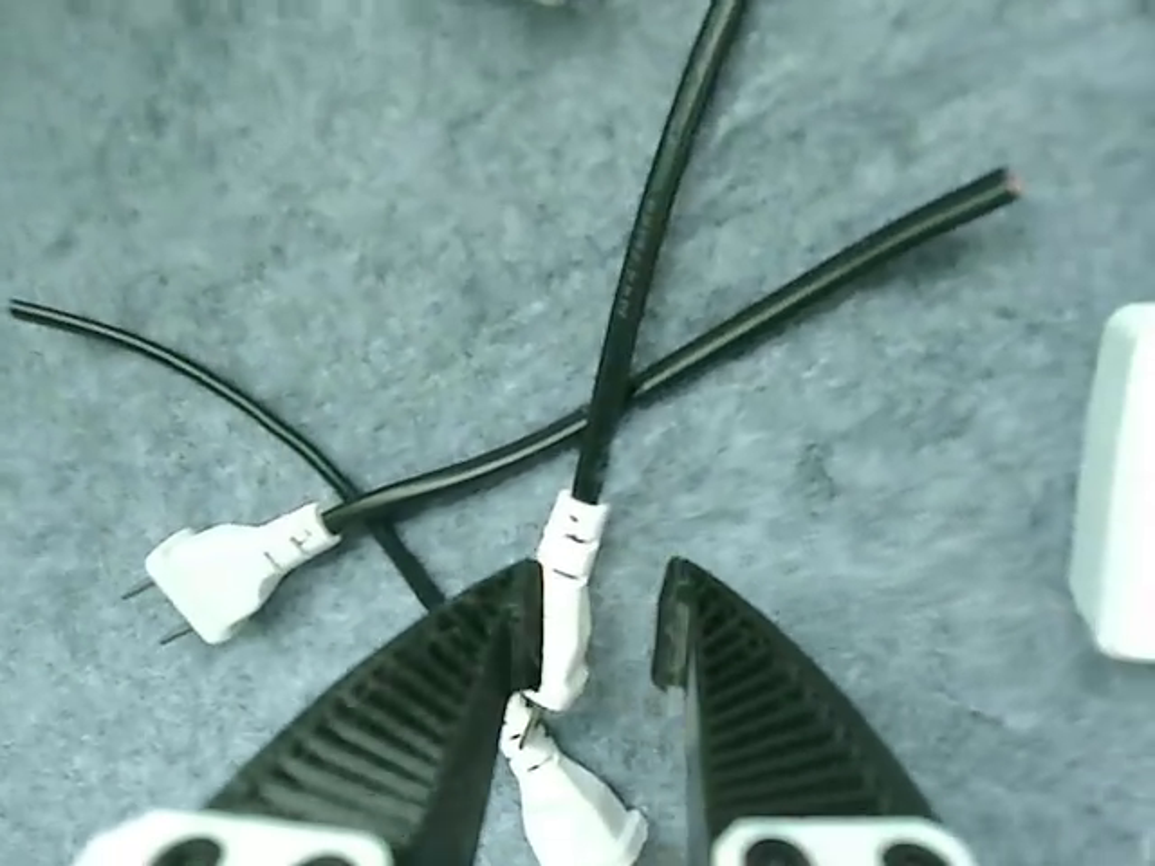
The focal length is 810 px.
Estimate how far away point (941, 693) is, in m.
0.140
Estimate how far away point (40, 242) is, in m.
0.168
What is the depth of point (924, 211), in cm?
11.2
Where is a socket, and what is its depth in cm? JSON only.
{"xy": [1121, 488], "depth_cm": 10.7}
